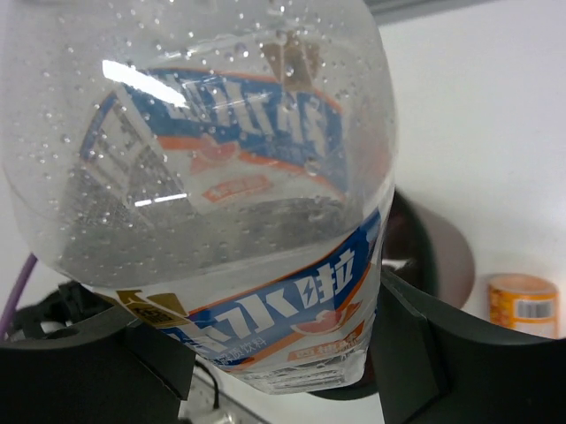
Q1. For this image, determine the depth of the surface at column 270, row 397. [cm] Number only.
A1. 62.1

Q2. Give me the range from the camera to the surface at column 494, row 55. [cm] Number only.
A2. 44.7

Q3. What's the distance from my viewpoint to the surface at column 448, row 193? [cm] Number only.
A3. 46.7

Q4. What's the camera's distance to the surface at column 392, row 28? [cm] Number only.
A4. 53.9

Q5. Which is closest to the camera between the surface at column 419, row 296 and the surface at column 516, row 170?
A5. surface at column 419, row 296

